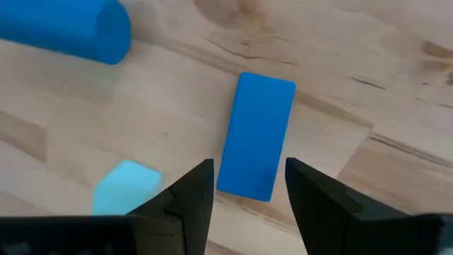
False or true: from the camera, it is false that the blue block near x=265, y=93 is right of the light teal block near x=129, y=185? -> False
If every pixel's x is replaced by image width minus x, does the light teal block near x=129, y=185 then sit to the left or right of the blue block near x=265, y=93? -> Right
Suppose the image is rotated 180 degrees. Which of the blue block near x=265, y=93 or the light teal block near x=129, y=185 would end up nearer the bottom edge? -> The blue block
